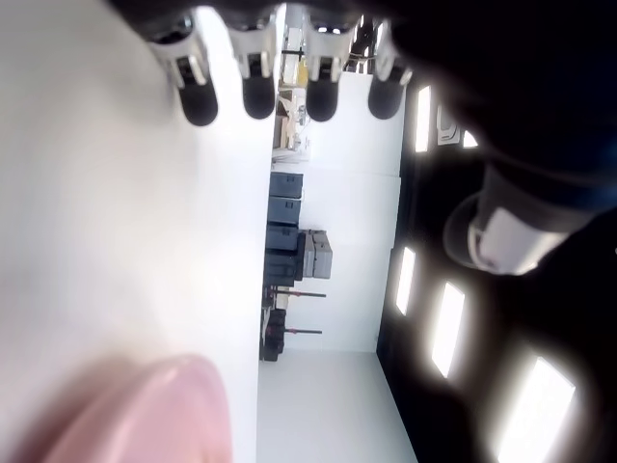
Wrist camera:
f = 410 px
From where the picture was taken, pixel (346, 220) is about 3.81 m away.
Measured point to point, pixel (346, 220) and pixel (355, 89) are 1.23 m apart.
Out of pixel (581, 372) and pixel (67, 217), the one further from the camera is pixel (581, 372).
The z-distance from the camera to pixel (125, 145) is 0.09 m.
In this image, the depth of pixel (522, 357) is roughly 1.86 m.
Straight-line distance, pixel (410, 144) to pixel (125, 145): 3.69 m.
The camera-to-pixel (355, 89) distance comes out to 3.49 m.
